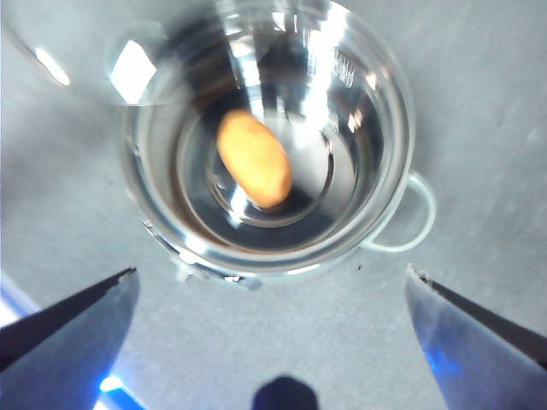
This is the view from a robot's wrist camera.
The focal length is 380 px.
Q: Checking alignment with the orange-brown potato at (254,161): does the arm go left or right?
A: left
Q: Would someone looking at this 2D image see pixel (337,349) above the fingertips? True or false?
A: False
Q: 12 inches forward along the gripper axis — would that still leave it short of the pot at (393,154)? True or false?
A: False
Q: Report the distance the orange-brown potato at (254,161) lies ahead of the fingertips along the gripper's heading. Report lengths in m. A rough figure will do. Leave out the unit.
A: 0.21
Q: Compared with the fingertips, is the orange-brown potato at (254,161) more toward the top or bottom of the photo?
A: Top
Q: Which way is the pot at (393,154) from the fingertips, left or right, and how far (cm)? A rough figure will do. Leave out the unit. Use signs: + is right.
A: 9
